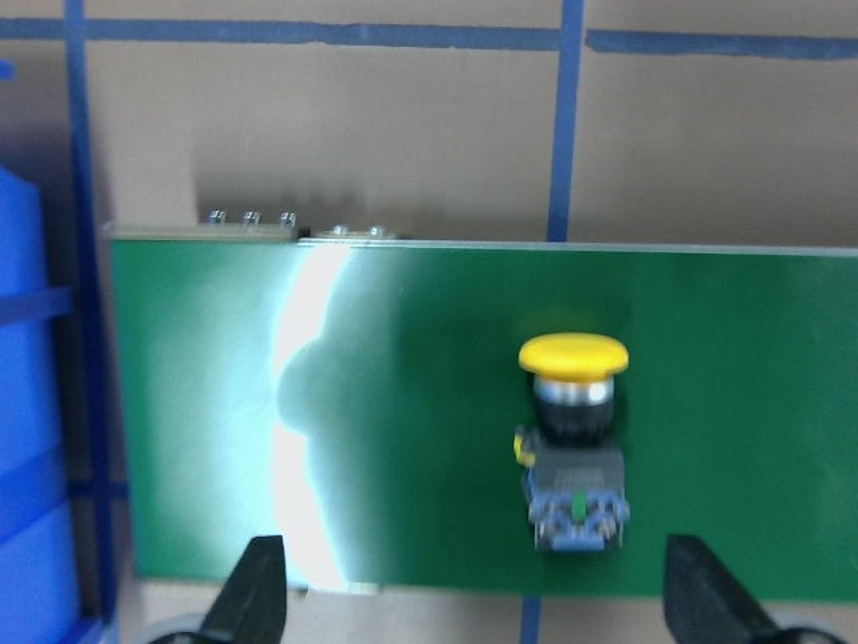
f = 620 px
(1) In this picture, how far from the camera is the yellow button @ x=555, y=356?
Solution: Around 0.239 metres.
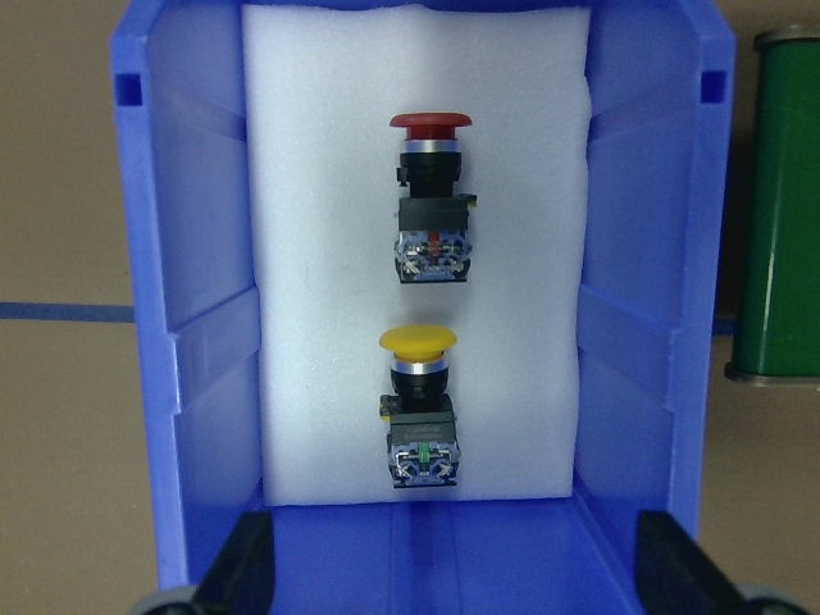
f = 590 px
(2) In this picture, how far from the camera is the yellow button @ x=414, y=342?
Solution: Around 0.284 metres.
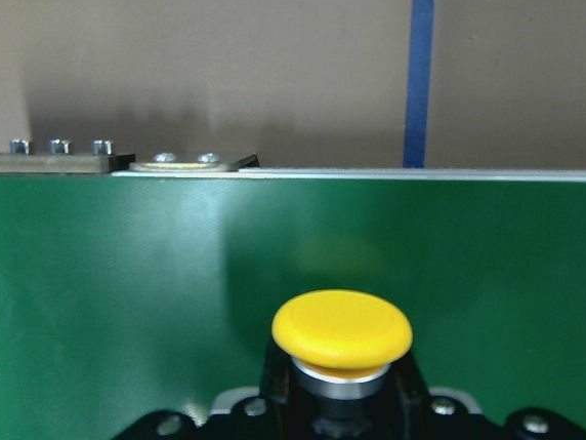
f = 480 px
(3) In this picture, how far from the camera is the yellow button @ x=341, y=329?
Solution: Around 0.127 metres.
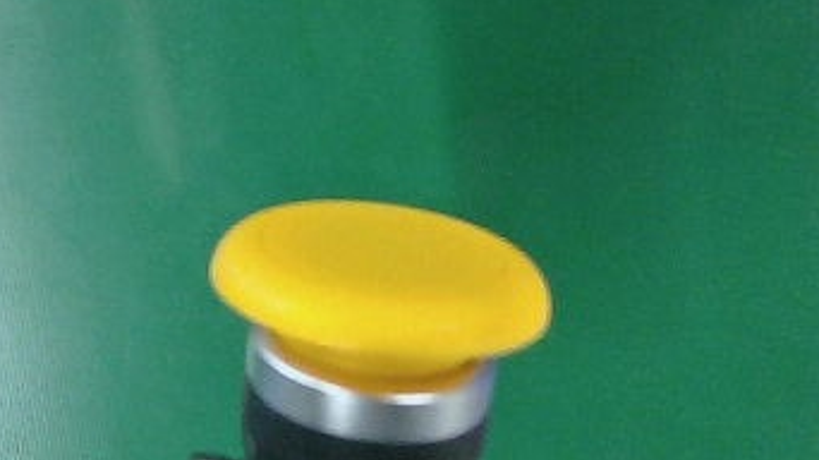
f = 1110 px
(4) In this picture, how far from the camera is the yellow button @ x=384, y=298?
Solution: Around 0.134 metres.
